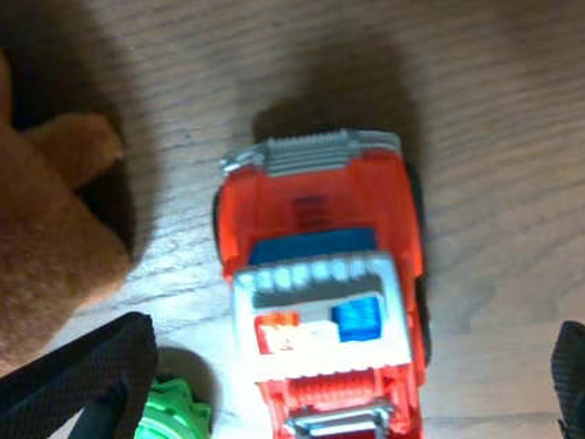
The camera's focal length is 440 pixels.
1. what correction lines the end effector up with the red toy truck? horizontal and vertical
I need it in cm.
Left 0.8 centimetres, up 1.8 centimetres.
2. how far ahead of the gripper tips is the red toy truck along its axis
I need it in cm.
3.2 centimetres.
